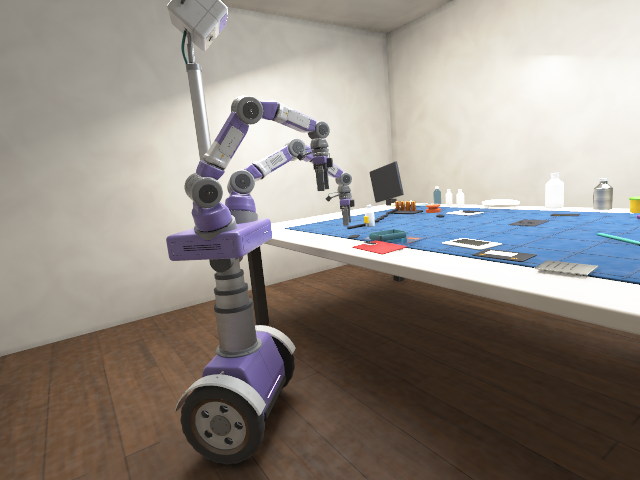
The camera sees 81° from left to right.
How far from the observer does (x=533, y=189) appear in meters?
3.320

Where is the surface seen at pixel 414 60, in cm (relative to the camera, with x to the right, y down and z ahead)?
(103.5, -196.5, 412.3)

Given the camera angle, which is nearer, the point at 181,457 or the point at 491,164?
the point at 181,457

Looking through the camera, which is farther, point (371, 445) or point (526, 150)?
point (526, 150)

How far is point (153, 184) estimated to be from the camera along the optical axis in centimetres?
314.9

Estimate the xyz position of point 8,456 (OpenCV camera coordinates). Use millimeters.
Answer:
(-1357, 943, 1641)

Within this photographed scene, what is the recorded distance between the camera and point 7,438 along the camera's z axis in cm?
176.5

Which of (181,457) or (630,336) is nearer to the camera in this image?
(181,457)

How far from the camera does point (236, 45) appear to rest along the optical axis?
134.75 inches

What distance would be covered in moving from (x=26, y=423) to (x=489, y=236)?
2411 millimetres

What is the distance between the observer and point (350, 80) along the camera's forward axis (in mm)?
4172

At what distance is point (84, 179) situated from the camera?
2873mm

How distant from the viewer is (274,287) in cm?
375.8

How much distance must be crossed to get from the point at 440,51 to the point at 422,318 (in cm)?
278.0

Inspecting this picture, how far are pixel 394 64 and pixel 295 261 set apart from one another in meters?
2.550

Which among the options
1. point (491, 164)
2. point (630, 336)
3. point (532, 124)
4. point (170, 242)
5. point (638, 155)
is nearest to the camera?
point (170, 242)

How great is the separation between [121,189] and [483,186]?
10.751 feet

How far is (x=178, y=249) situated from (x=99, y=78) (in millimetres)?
2244

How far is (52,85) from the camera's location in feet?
8.883

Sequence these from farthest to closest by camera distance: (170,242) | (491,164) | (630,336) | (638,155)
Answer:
(491,164) > (638,155) > (630,336) > (170,242)

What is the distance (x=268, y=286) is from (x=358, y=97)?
2333mm

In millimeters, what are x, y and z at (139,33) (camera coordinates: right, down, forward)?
(-1429, -1634, 2981)

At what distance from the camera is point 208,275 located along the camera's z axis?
3490mm
